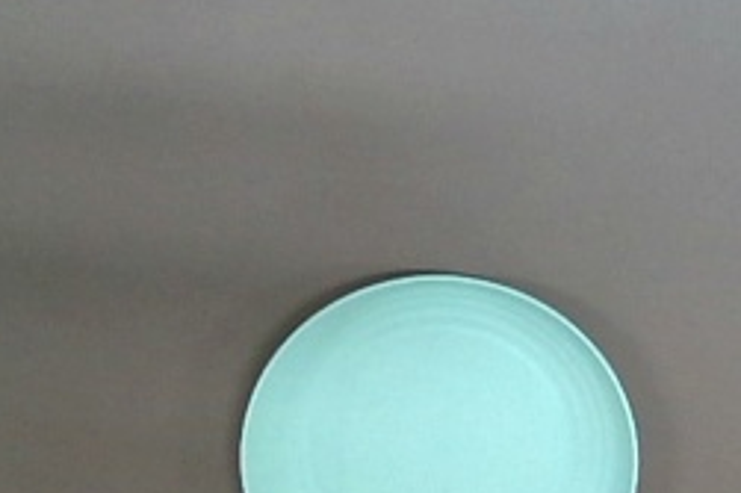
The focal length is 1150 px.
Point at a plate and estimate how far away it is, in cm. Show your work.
Pixel: (441, 456)
Opposite edges: (243, 459), (636, 459)
Size in the image = 636 − 243 = 393 px
Real size ≈ 22.2 cm
Depth = focal length × real size ÷ size in the image = 1150 × 22.2 ÷ 393 = 65.0 cm
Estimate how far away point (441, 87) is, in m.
0.615
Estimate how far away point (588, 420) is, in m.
0.651
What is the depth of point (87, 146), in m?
0.622
